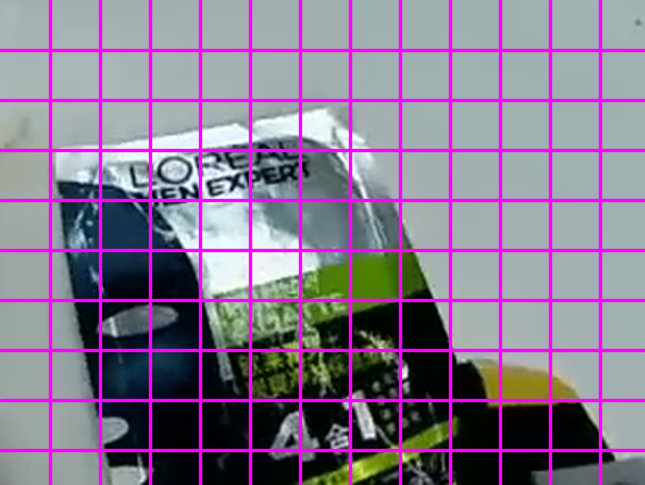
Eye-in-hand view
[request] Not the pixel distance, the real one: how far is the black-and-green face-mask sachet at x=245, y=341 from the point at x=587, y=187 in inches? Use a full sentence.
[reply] A string stretched from the black-and-green face-mask sachet at x=245, y=341 to the point at x=587, y=187 would measure 7.2 inches.
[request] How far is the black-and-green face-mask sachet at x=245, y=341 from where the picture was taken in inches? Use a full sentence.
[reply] The z-distance from the camera to the black-and-green face-mask sachet at x=245, y=341 is 5.8 inches.
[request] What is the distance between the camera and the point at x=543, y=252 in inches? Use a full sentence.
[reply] Relative to the camera, the point at x=543, y=252 sits at a depth of 7.8 inches.
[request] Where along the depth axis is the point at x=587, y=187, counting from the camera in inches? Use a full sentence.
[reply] Looking through the camera, the point at x=587, y=187 is about 8.7 inches away.
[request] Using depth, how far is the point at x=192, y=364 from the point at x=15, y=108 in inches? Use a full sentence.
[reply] The vector from the point at x=192, y=364 to the point at x=15, y=108 has a length of 4.2 inches.
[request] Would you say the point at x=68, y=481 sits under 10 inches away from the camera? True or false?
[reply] true
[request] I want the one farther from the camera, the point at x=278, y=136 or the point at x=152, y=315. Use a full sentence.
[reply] Of the point at x=278, y=136 and the point at x=152, y=315, the more remote from the camera is the point at x=278, y=136.
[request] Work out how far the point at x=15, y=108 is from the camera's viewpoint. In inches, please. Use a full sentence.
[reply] From the look of it, the point at x=15, y=108 is 5.6 inches from the camera.
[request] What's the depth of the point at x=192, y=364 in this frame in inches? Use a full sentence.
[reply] Relative to the camera, the point at x=192, y=364 sits at a depth of 5.5 inches.
